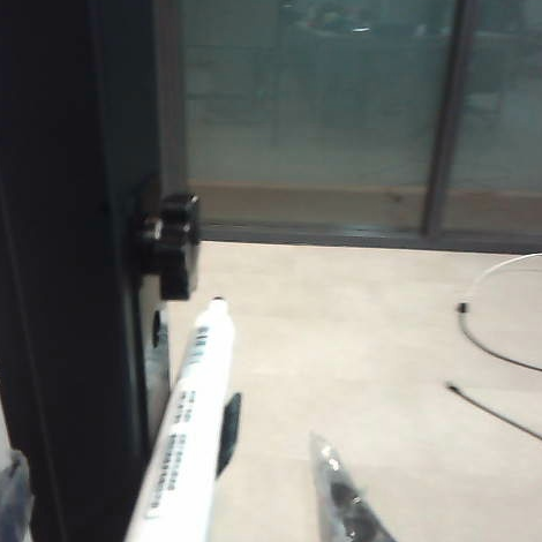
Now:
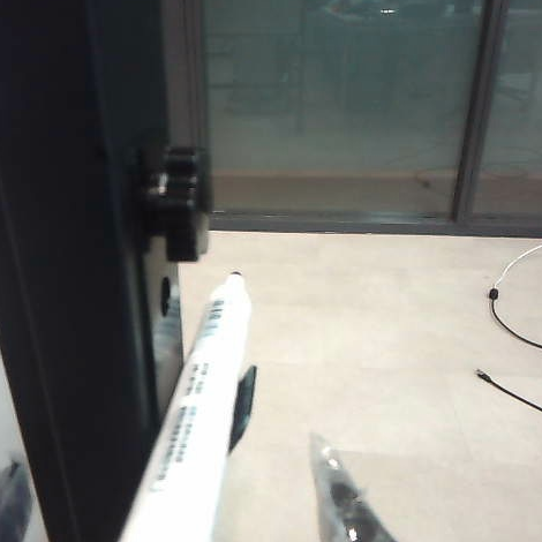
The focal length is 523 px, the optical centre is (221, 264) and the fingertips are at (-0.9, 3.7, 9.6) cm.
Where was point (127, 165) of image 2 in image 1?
[126, 214]
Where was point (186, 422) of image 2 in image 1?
[177, 450]
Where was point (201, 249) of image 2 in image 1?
[191, 287]
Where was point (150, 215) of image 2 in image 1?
[146, 256]
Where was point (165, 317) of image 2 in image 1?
[156, 347]
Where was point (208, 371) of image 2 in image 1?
[195, 399]
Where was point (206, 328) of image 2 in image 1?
[193, 354]
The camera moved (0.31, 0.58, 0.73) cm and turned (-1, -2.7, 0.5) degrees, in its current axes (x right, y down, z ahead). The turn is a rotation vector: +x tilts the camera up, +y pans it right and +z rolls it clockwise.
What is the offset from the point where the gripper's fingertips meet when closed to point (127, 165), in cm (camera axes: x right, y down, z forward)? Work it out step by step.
Match in image 1: (126, 214)
Lens distortion: small
Without the rotation = (126, 214) rotated by (1, 2.7, -0.5) degrees = (151, 206)
Disparity in y = 206 - 165 = 41 px
Pixels from centre = 206 - 264 = -58 px
Depth = (focal length × move down - pixels from centre × move ahead) / disparity = (523 × 0.58 - (-58) × 0.73) / 41 = (303.34 - (-42.34)) / 41 = 345.68 / 41 = 8.4 cm
Right of the camera = (x - centre x) × depth / focal length = (127 - 221) × 8.4 / 523 = -1.5 cm
Down from the camera = (y - centre y) × depth / focal length = (165 - 264) × 8.4 / 523 = -1.6 cm
From the fingertips = (right, down, depth) - fingertips = (-1.5, -1.6, 8.4) - (-0.9, 3.7, 9.6) = (-0.6, -5.3, -1.2) cm
Between the fingers? no
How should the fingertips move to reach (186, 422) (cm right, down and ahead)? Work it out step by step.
Match in image 1: (177, 450)
Lens distortion: small, but there's too little parallax to triangulate reliably
Estimated depth ≈ 10.9 cm
Right of the camera = (x - centre x) × depth / focal length = (186 - 221) × 10.9 / 523 = -0.7 cm
Down from the camera = (y - centre y) × depth / focal length = (422 - 264) × 10.9 / 523 = 3.3 cm
From the fingertips = (right, down, depth) - fingertips = (-0.7, 3.3, 10.9) - (-0.9, 3.7, 9.6) = (0.2, -0.4, 1.3) cm
Between the fingers? maybe
